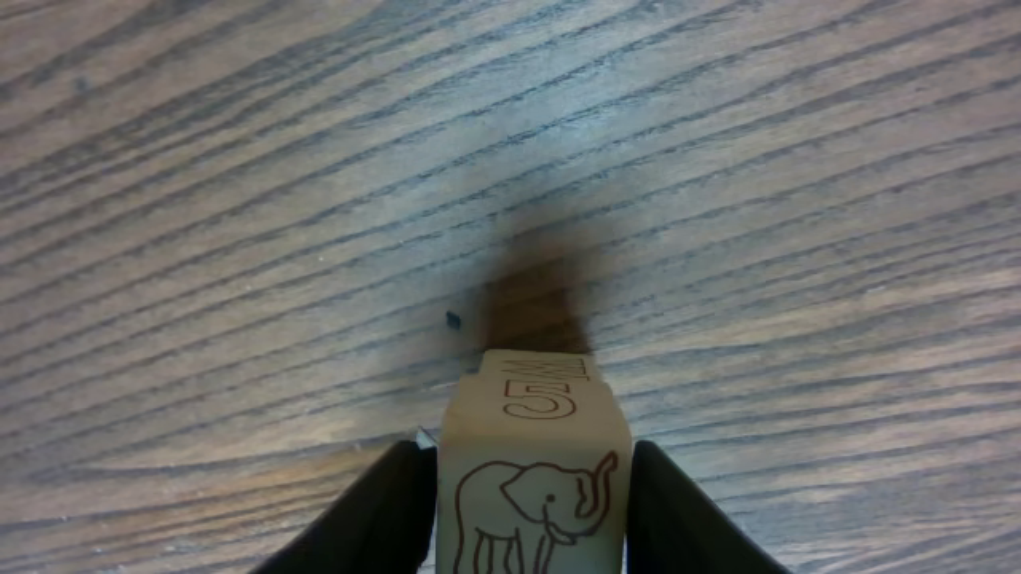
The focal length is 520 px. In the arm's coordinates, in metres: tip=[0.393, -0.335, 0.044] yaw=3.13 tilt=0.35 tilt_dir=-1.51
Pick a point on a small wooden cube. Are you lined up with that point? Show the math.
Small wooden cube: pixel (536, 436)
Where the gripper would land: (507, 471)
Offset right in the image: about 0.005 m
Offset up in the image: about 0.012 m
Image right, in the arm's axes = (cos(yaw), sin(yaw)) = (cos(3.13), sin(3.13)) = (-1.000, 0.012)
Image up, in the arm's axes = (-sin(yaw), cos(yaw)) = (-0.012, -1.000)
Move = offset right * image right + offset up * image up = 0.005 * (-1.000, 0.012) + 0.012 * (-0.012, -1.000) = (-0.005, -0.012) m
Goal = tip + move = (0.393, -0.335) + (-0.005, -0.012) = (0.388, -0.347) m
Distance to move = sqrt((-0.005)^2 + (-0.012)^2) = 0.013 m
Lined up (within 0.02 m)? 0.013 < 0.02, so yes
